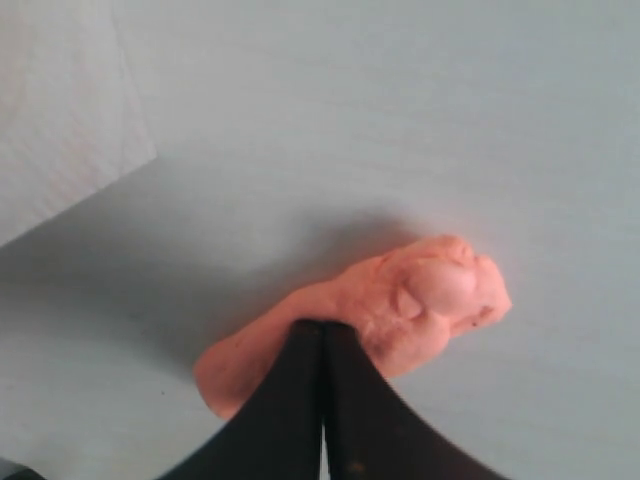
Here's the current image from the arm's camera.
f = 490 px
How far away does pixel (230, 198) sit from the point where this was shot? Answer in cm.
11.0
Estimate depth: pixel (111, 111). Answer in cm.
10.1
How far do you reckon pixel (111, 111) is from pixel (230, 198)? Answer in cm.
3.0
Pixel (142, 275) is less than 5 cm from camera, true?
No.
